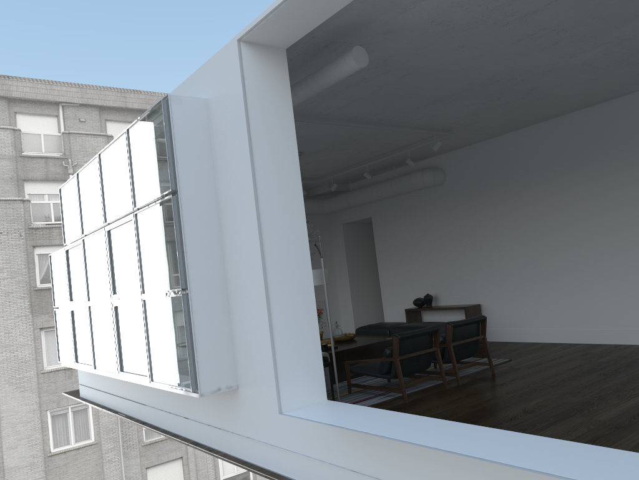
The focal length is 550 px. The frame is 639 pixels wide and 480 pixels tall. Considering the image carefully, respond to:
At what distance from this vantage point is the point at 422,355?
5.95m

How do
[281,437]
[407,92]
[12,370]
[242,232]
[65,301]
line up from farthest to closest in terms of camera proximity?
[65,301] > [12,370] > [407,92] > [242,232] > [281,437]

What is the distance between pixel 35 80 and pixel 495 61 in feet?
42.7

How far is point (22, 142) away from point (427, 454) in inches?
561

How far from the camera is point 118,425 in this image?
573 inches

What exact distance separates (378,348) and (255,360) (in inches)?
141

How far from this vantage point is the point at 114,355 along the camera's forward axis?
878 inches

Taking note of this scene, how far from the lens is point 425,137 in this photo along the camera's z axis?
8214mm

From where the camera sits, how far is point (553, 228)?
8.05 meters

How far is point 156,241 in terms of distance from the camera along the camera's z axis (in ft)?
68.8

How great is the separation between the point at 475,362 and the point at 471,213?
3222mm

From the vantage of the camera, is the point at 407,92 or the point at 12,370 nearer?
the point at 407,92

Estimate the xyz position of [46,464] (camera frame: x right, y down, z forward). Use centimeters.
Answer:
(-663, 545, 1343)

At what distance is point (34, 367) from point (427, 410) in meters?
11.6

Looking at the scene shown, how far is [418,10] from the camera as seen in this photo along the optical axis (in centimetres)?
409

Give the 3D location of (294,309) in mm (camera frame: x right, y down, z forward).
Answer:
(-152, 430, 3423)

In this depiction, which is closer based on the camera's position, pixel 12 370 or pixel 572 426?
pixel 572 426

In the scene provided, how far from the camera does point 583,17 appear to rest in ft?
15.0

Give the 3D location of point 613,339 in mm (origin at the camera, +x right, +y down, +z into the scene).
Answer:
(3959, 1339, 7446)

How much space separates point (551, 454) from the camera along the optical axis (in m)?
2.10

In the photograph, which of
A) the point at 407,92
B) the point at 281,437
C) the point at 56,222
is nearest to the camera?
the point at 281,437

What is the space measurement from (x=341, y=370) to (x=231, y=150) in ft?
12.3

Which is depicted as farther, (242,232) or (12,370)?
(12,370)
